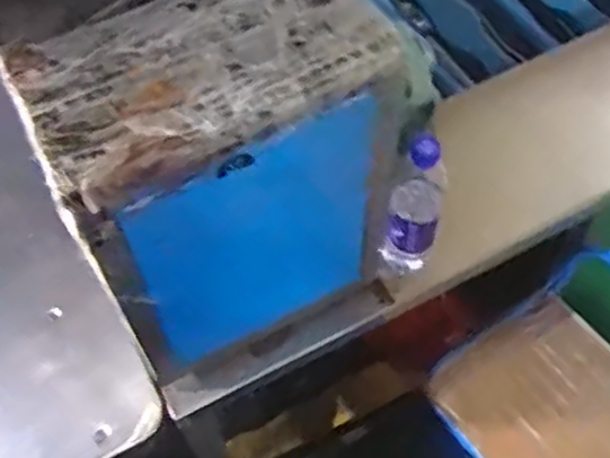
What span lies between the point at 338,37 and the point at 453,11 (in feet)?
2.82

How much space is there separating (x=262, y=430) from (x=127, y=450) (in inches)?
24.94

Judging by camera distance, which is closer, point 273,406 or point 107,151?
point 107,151

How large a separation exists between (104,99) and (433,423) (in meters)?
1.04

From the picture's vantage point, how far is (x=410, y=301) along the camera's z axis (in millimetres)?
975

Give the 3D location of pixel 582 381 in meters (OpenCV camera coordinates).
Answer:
(0.416, 0.229, 1.150)

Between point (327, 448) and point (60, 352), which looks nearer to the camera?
point (60, 352)

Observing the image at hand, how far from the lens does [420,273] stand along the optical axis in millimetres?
974

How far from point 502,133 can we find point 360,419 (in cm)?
66.9

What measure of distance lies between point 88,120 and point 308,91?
6.97 inches

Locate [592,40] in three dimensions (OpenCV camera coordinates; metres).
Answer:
(0.436, -0.286, 1.174)

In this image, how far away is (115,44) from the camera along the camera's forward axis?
640 mm

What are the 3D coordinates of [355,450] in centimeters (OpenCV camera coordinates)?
(9.8, 42.7, 146.0)

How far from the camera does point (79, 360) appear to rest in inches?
37.16

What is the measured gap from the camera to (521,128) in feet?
3.51

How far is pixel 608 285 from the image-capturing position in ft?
5.36

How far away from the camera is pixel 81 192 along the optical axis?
555 millimetres

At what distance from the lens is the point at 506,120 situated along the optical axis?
1076 mm

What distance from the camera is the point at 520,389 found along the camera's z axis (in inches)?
45.63

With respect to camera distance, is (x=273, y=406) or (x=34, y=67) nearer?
(x=34, y=67)

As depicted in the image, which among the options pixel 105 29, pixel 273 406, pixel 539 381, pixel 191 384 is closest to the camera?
pixel 105 29

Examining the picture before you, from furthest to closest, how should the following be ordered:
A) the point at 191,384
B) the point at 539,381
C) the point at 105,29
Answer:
the point at 539,381, the point at 191,384, the point at 105,29

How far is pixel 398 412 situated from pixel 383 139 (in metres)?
0.83
